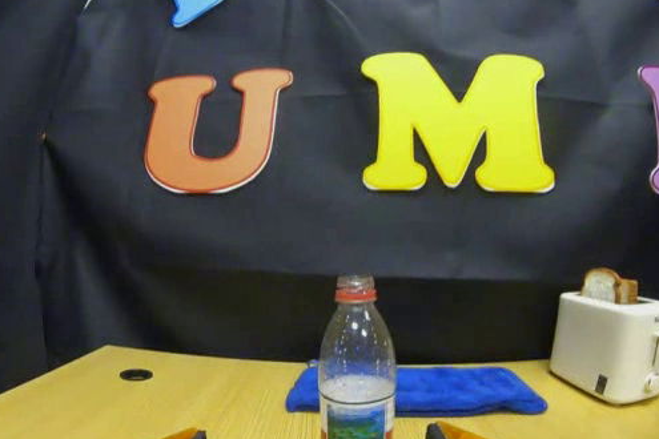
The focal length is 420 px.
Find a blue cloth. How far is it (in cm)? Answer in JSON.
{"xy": [439, 393], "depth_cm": 51.9}
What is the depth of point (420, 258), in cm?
66.7
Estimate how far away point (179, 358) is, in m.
0.691
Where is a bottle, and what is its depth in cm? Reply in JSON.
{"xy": [357, 353], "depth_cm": 28.4}
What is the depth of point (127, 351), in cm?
69.8
